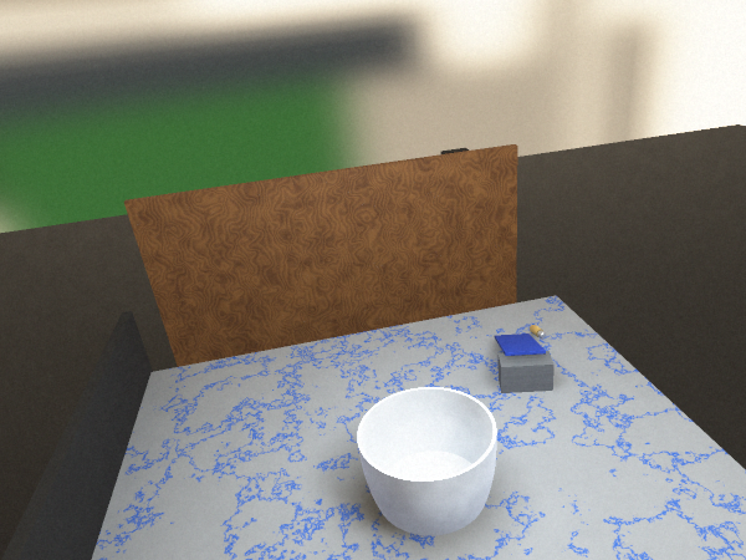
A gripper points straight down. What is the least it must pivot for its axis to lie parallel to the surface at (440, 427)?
9 deg

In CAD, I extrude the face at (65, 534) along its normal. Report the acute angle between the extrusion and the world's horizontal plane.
0 deg

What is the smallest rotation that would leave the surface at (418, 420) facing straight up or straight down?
84 deg

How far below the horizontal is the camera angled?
25 deg

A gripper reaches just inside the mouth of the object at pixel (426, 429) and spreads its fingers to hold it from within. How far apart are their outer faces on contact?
0.19 m

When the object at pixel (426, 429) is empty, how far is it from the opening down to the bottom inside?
0.12 m

